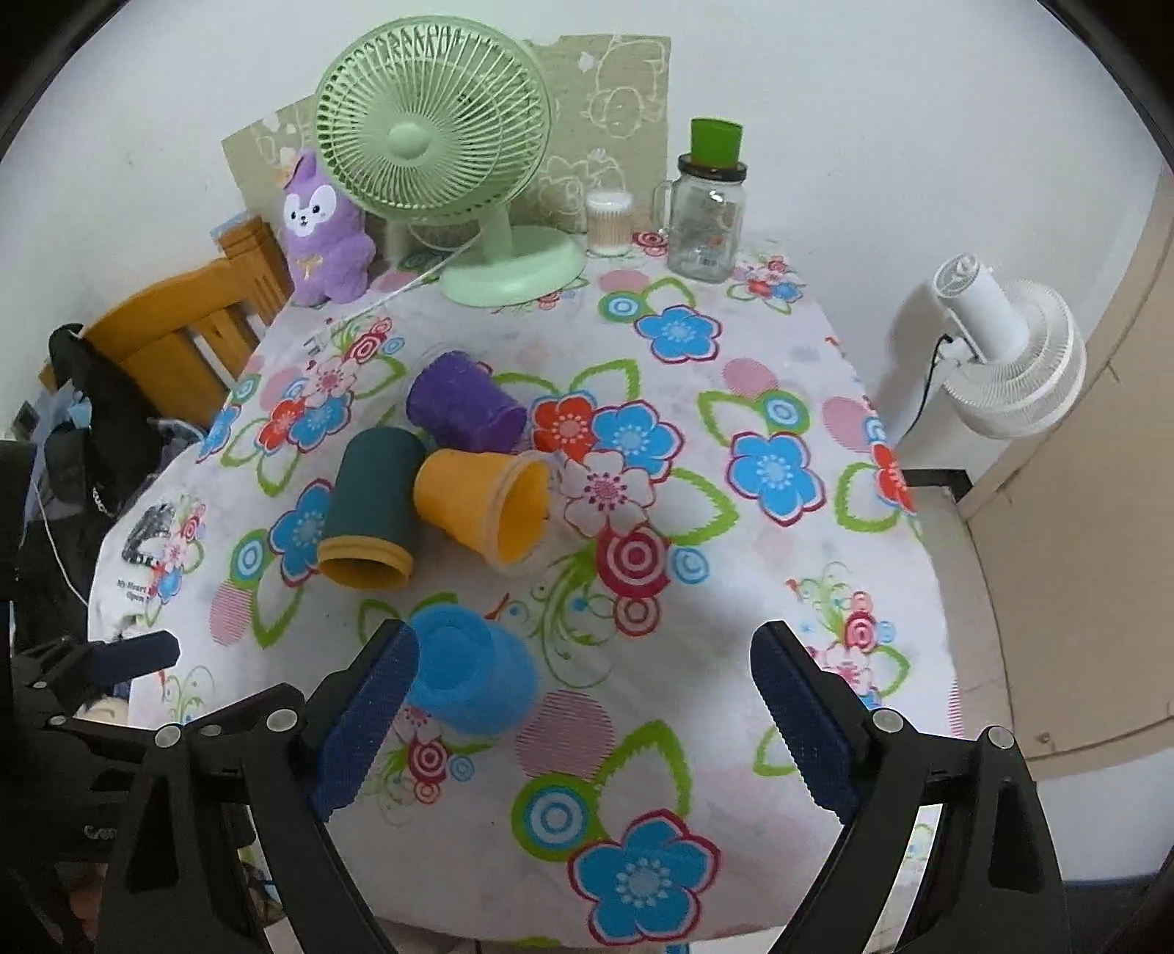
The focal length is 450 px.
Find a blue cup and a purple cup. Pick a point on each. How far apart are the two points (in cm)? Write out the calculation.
Blue cup: pixel (478, 677), depth ≈ 18.5 cm
Purple cup: pixel (454, 398), depth ≈ 30.4 cm
Offset across the image ≈ 15.6 cm
Depth offset = 30.4 - 18.5 = 11.9 cm
Distance = √(offset across the image² + depth offset²) = √(15.6² + 11.9²) = 19.6 cm
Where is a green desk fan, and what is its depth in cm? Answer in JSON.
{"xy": [397, 144], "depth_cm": 25.1}
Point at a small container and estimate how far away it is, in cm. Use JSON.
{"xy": [609, 207], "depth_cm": 43.8}
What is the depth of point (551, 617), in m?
0.279
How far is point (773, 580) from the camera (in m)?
0.282
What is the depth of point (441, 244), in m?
0.545
